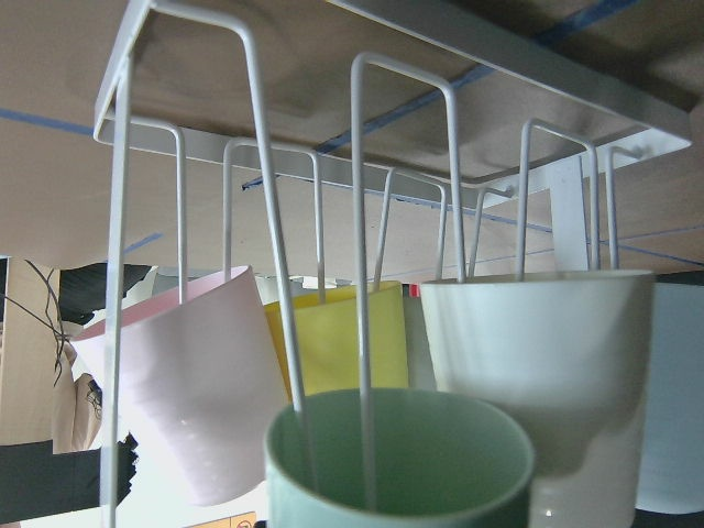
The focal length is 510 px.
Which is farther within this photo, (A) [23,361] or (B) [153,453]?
(A) [23,361]

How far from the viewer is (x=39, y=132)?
0.235 m

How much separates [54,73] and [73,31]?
3.2cm

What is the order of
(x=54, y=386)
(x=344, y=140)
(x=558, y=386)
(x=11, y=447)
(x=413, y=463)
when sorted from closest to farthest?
(x=558, y=386) → (x=413, y=463) → (x=344, y=140) → (x=11, y=447) → (x=54, y=386)

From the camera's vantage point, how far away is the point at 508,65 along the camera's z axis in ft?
0.528

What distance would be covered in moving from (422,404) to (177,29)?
142 mm

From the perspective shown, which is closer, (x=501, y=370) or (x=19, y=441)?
(x=501, y=370)

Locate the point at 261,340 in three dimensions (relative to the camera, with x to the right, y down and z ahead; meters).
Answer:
(-0.037, 0.030, 0.208)

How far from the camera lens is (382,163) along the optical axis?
28.7 cm

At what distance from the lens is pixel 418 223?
0.438m

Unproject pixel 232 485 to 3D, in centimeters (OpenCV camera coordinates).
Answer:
(-4.6, 8.5, 19.8)

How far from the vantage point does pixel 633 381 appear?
147 millimetres

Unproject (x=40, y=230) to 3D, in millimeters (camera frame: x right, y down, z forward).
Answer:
(-263, -31, 430)

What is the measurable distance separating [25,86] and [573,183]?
0.853ft

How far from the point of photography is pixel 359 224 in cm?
15.3

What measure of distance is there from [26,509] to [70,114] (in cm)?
109.7

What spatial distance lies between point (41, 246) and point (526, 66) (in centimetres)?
49.1

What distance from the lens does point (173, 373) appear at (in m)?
0.183

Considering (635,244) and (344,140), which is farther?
(635,244)

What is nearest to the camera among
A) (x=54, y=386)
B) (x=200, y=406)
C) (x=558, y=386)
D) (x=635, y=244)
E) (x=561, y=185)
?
(x=558, y=386)

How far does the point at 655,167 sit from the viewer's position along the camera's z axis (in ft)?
0.998

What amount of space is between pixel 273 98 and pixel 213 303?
0.282 ft

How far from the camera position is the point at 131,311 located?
0.803 feet
